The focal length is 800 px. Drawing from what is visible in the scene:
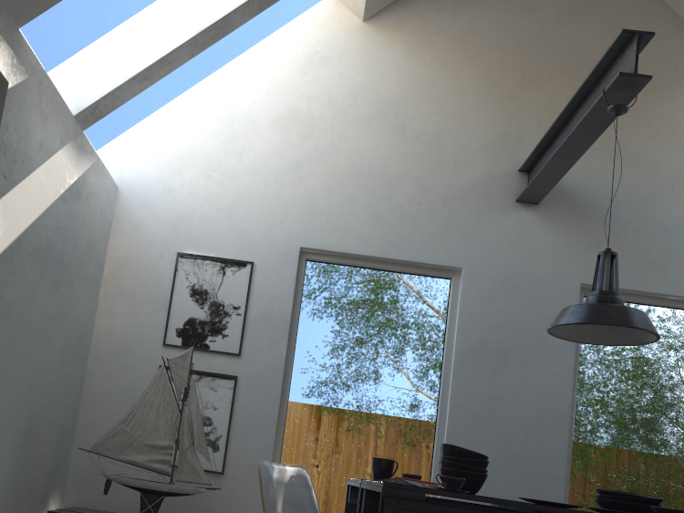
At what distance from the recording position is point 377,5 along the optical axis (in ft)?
17.2

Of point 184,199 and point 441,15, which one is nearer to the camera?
point 184,199

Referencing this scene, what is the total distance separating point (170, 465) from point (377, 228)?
1.91 m

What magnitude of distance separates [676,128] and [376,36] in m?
1.91

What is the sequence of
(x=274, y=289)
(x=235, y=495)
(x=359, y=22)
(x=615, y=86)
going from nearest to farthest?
1. (x=615, y=86)
2. (x=235, y=495)
3. (x=274, y=289)
4. (x=359, y=22)

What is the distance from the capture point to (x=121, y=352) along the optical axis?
15.2 ft

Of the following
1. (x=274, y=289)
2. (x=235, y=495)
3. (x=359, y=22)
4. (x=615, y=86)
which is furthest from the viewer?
(x=359, y=22)

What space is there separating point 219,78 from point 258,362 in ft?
5.99

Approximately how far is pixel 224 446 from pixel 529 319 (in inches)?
76.9

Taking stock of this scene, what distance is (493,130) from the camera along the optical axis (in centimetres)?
515

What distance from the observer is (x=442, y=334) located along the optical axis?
16.0 ft

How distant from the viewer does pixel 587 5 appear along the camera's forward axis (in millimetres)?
5402

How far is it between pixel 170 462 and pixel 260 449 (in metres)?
0.65

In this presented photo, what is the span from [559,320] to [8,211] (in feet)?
7.56

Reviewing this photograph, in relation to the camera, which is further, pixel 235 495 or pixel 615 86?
pixel 235 495

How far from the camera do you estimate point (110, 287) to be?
4.75 m

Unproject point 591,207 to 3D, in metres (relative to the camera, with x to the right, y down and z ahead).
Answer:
(1.49, -0.28, 5.05)

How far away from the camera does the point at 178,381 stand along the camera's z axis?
13.7 ft

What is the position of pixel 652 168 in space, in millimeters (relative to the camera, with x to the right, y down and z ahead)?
(1866, -515, 5135)

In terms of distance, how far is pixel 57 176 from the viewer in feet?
12.4

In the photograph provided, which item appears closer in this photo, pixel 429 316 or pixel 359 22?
pixel 429 316

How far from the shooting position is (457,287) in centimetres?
493

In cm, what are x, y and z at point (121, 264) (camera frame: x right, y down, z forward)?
(-134, 4, 479)
